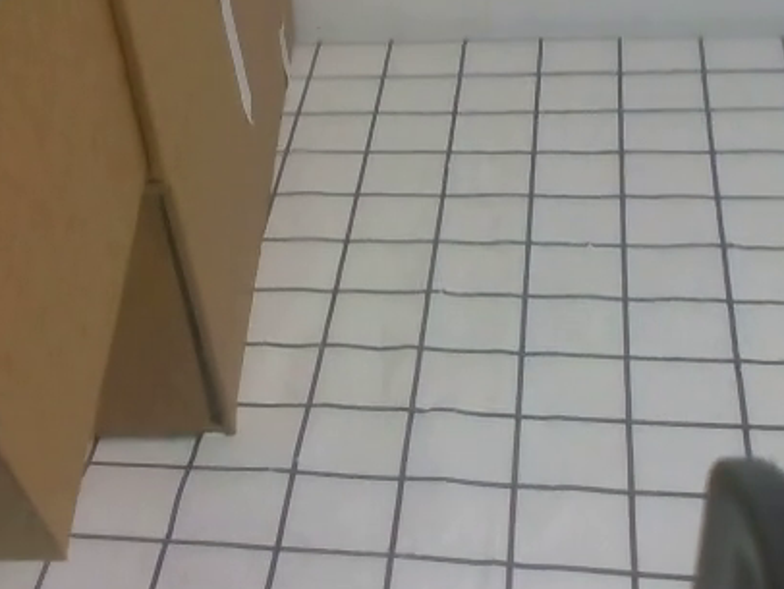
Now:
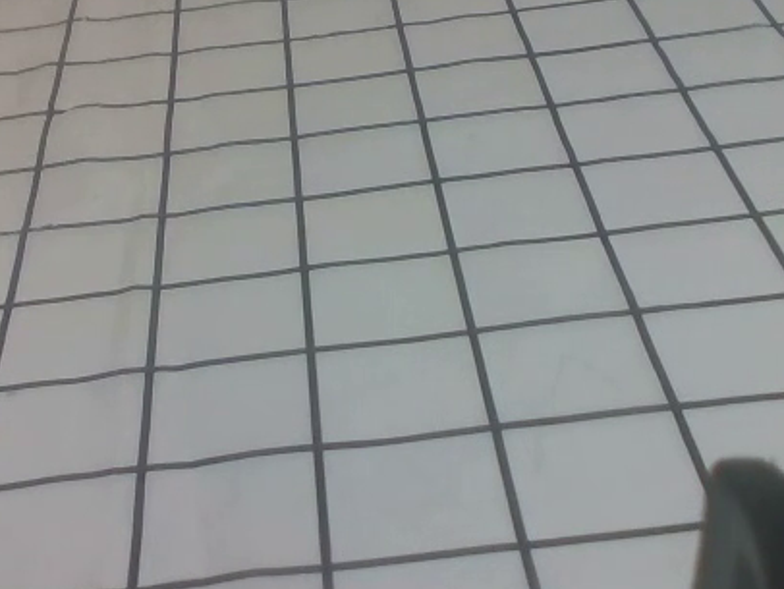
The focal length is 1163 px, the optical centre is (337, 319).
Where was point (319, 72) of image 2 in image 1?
[658, 410]
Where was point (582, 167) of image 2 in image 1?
out of view
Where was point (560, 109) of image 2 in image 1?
out of view
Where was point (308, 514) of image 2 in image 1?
out of view
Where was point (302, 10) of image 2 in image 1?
[643, 320]
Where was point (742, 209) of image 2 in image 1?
out of view
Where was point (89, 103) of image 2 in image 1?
[446, 404]
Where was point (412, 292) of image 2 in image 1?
out of view
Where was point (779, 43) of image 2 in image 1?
out of view
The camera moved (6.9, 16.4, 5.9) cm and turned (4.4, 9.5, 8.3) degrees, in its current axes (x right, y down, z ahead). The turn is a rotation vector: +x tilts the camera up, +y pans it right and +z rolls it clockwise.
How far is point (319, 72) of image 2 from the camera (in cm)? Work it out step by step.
Same point in image 1: (658, 410)
Lens distortion: small
Without the rotation = (658, 410) rotated by (-4.4, -9.5, -8.3) degrees = (476, 463)
Shift in y = 463 - 72 = 391 px
Pixels from centre = 463 - 319 = 144 px
Depth = (focal length * move down - pixels from centre * move ahead) / shift = (1163 * 16.4 - 144 * 5.9) / 391 = (19073.2 - 849.6) / 391 = 18223.6 / 391 = 46.6 cm
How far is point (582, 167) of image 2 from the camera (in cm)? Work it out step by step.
Same point in image 1: out of view, so can't triangulate
Estimated depth ~ 39.8 cm
